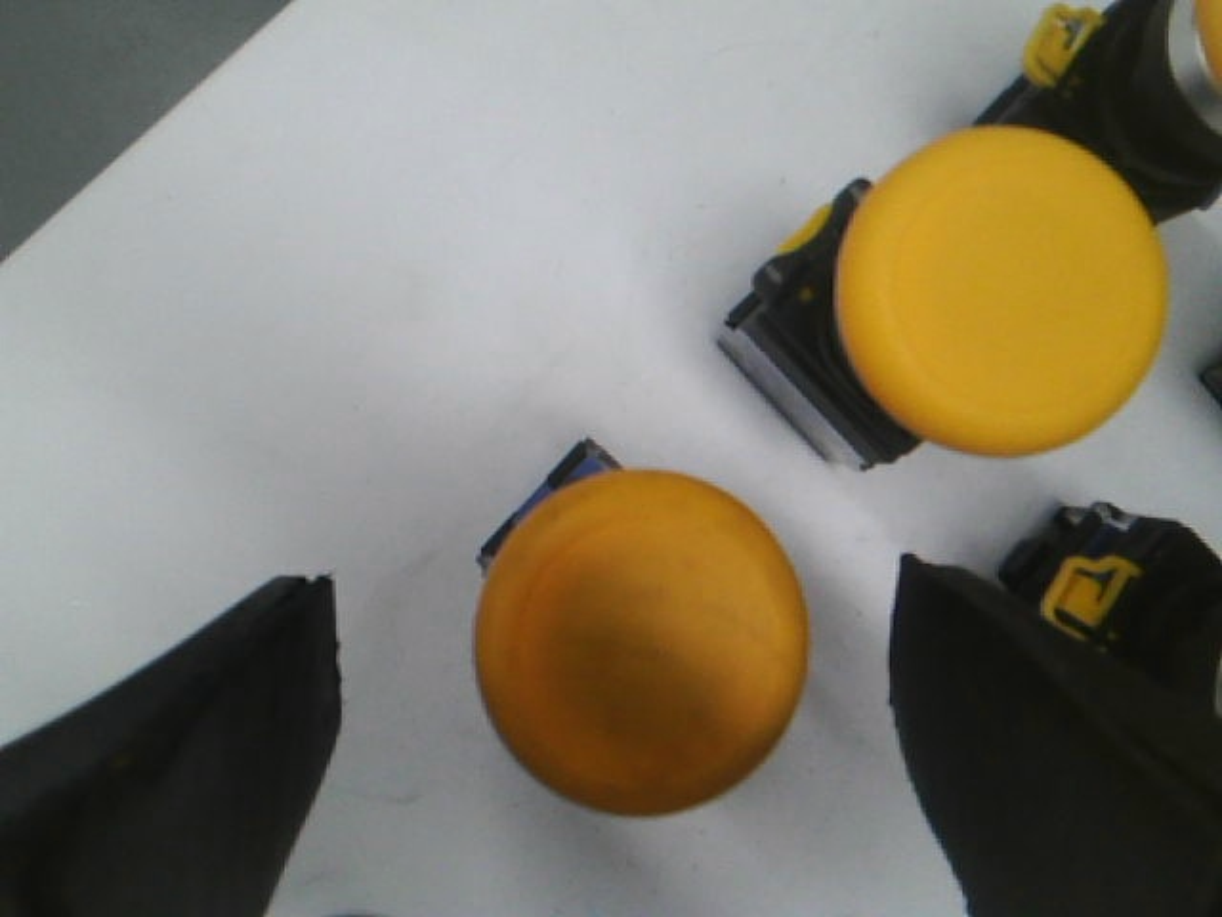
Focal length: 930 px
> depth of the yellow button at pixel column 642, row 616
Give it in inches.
Around 4.1 inches.
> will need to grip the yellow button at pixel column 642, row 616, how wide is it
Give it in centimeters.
Probably around 3.7 centimeters.
